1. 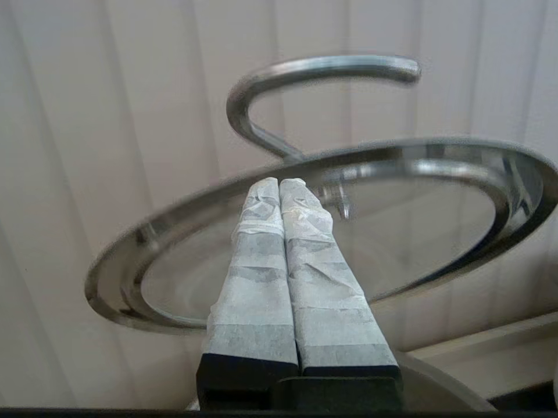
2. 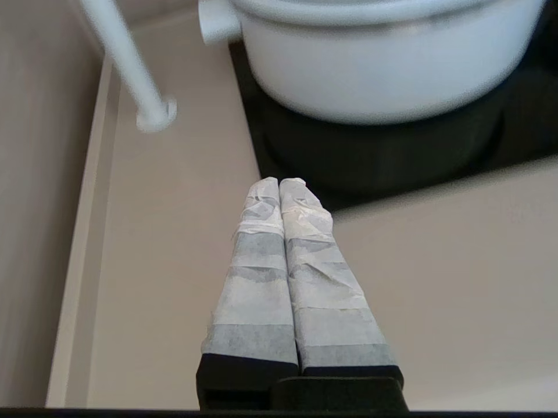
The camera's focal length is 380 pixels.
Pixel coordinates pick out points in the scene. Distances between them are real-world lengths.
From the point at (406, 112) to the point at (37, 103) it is 16 in.
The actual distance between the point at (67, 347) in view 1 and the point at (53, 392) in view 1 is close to 3 in.
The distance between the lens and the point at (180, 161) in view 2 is 17 in.
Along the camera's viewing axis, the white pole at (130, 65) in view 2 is 16 in out.
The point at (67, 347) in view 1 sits 16 in from the camera.
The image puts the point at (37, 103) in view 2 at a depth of 16 in.
